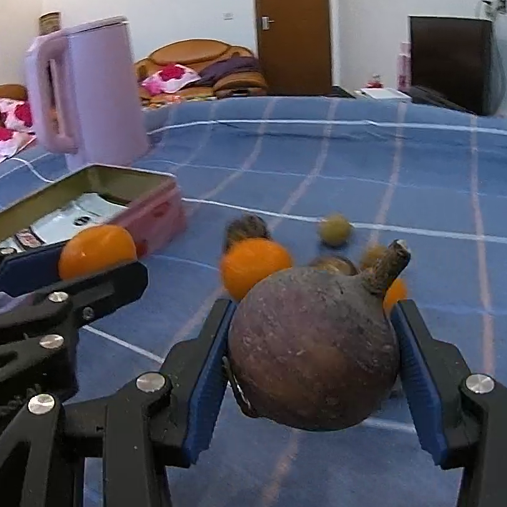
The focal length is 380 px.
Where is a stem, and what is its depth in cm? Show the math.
Pixel: (386, 270)
Edge pixels: (366, 289), (408, 250)
Span in the image = √((408 − 366)² + (289 − 250)²) = 57 px
Physical span ≈ 1.5 cm
Distance = focal length × physical span ÷ span in the image = 380 × 1.5 ÷ 57 = 10.0 cm
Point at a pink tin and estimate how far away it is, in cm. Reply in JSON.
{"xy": [158, 209], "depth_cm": 30.3}
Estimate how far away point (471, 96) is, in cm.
158.1
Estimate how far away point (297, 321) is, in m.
0.09
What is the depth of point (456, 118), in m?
0.42
